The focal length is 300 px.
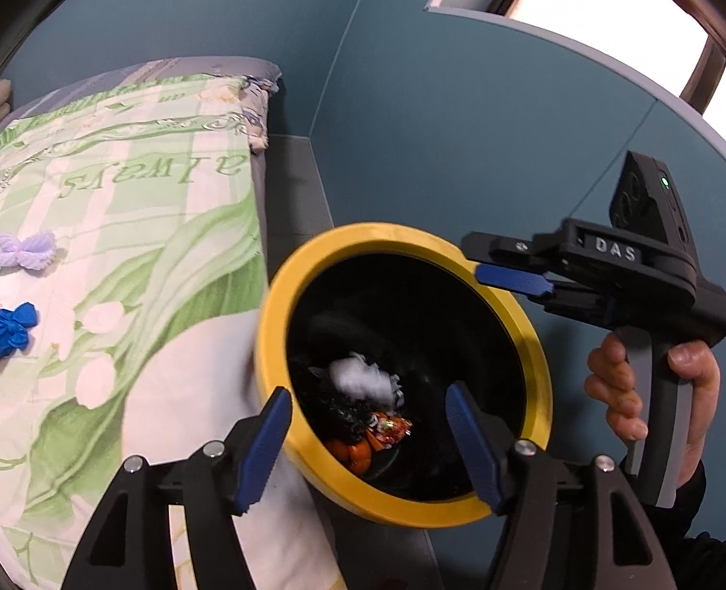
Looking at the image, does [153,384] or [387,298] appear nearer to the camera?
[153,384]

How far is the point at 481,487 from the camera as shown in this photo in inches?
2.73

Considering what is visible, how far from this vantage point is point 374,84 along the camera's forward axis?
0.80 metres

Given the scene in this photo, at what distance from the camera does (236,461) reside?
0.07 m

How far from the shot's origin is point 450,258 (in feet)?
1.01

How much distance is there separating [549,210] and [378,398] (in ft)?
1.16

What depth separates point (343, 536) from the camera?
1.665 feet

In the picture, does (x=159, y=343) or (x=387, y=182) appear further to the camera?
(x=387, y=182)

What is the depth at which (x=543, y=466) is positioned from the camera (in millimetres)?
58

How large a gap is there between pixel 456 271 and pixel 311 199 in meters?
1.00

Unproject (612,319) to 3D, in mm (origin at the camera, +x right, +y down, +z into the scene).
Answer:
(170, 13, 147)

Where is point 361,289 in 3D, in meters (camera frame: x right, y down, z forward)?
(-0.002, -0.006, 0.319)

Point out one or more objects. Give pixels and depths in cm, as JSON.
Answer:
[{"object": "white crumpled wad", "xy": [366, 381], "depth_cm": 38.9}]

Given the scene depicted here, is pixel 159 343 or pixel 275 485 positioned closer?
pixel 275 485

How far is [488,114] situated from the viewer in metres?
0.41

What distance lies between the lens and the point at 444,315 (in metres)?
0.34

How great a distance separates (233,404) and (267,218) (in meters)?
0.95

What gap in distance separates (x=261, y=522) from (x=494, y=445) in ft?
0.64
